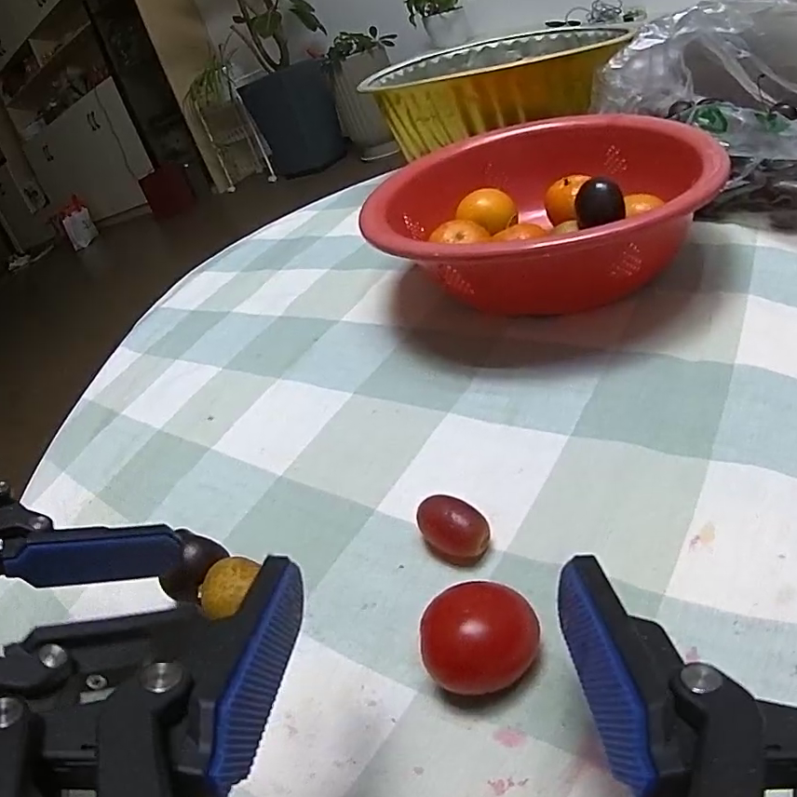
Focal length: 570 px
Prompt: On the screen, to get to the red grape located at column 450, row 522, which vertical direction does the red colander bowl located at column 558, row 274 need to take?
Response: down

Prompt: With respect to the picture, does the red tomato located at column 480, row 631 head down or up to reach the red colander bowl located at column 558, row 274?
Response: up

Prompt: If the red tomato located at column 480, row 631 is the reference, is the red colander bowl located at column 558, row 274 farther from the camera or closer?
Response: farther

Prompt: Identify the direction, left or right, in which the red colander bowl located at column 558, row 274 must move to be horizontally centred in the picture.
Response: left

